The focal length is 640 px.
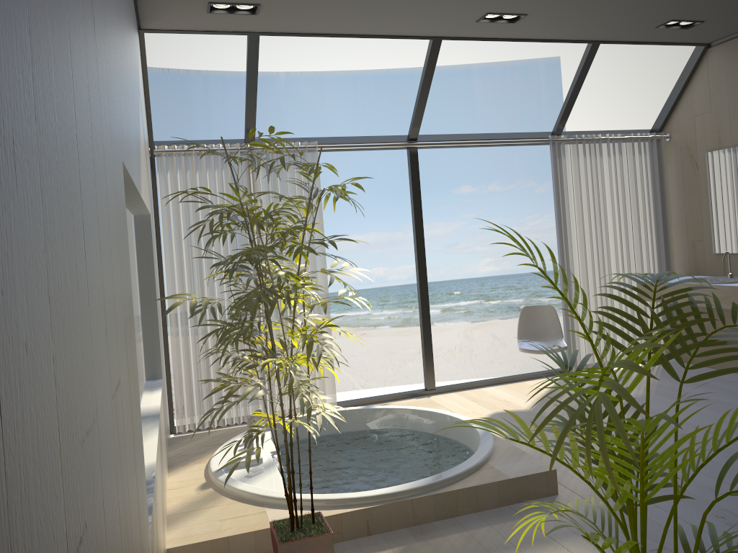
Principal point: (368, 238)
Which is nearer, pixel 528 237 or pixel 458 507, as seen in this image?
pixel 458 507

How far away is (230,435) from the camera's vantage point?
4101mm

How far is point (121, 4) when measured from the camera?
2.17m

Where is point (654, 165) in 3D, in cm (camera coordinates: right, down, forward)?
(262, -67, 587)

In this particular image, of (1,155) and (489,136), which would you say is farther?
(489,136)

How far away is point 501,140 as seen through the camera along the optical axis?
18.1 ft

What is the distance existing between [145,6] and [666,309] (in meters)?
3.28

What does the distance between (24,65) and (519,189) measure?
52.3ft

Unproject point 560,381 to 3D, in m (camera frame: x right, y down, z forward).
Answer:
(1.62, 1.21, 5.40)

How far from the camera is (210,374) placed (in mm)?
4624

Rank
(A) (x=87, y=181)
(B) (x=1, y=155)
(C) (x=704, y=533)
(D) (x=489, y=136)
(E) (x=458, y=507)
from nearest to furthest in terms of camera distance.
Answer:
(B) (x=1, y=155) < (A) (x=87, y=181) < (C) (x=704, y=533) < (E) (x=458, y=507) < (D) (x=489, y=136)

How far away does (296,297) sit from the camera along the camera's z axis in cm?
229

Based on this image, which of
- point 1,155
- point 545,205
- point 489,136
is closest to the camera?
point 1,155

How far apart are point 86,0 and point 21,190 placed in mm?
693

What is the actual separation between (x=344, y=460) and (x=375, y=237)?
12.0 metres

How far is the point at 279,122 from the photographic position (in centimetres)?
1533

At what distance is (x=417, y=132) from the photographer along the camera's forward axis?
206 inches

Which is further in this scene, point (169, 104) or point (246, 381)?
point (169, 104)

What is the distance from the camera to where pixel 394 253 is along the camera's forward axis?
622 inches

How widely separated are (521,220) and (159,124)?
29.2 feet

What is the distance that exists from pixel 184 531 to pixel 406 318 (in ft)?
43.3

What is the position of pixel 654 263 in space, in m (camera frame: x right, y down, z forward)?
(2.61, 0.23, 5.82)

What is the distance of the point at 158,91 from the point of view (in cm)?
1428
